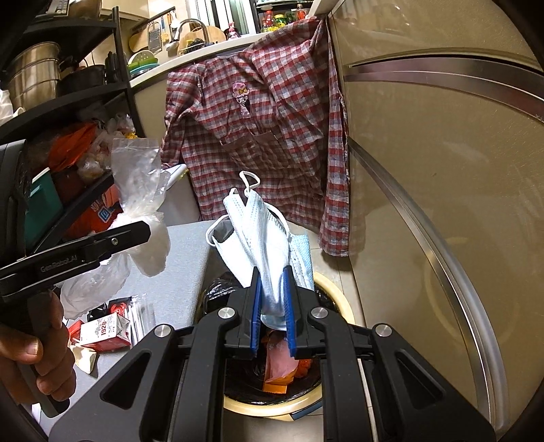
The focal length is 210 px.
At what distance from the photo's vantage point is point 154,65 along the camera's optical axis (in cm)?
89.3

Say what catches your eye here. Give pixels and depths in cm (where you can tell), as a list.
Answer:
- blue face mask (262,245): 13.7 cm
- red carton (105,332)

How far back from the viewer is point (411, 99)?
16.1 cm

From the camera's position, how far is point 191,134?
818mm

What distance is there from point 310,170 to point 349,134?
0.571ft

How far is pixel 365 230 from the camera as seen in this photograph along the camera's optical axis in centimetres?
42.4

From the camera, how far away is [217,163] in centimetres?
90.5

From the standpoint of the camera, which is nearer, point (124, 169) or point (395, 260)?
point (124, 169)

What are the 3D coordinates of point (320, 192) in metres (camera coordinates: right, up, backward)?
(0.151, 0.097, -0.642)

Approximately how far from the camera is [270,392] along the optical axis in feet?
1.104

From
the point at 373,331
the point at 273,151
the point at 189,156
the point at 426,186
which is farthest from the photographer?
the point at 189,156

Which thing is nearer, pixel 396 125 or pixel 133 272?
pixel 396 125

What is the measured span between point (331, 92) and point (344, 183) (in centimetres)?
23.9

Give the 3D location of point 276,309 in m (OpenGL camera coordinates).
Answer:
(0.003, -0.054, -0.123)

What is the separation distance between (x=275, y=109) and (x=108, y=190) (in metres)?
0.673

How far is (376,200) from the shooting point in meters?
0.336

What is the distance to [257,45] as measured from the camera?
48.1 cm

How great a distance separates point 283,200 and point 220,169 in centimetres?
32.3
